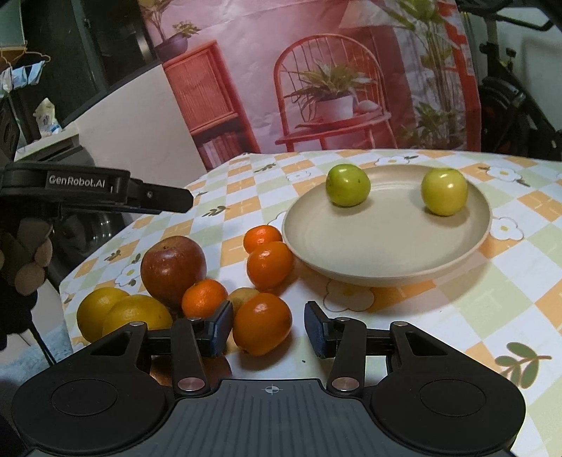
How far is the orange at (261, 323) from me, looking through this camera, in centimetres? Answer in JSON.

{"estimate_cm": 13.4}

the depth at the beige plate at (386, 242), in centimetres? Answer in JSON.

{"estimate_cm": 21.0}

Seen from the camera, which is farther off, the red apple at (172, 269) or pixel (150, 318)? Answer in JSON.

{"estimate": "red apple at (172, 269)"}

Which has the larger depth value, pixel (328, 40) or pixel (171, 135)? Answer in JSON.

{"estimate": "pixel (171, 135)"}

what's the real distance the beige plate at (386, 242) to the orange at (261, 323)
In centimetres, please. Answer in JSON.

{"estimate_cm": 13.7}

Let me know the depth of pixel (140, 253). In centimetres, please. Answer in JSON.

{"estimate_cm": 37.3}

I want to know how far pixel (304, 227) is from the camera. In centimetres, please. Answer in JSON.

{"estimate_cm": 26.1}

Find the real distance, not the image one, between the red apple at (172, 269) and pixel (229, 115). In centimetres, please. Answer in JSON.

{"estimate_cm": 78.2}

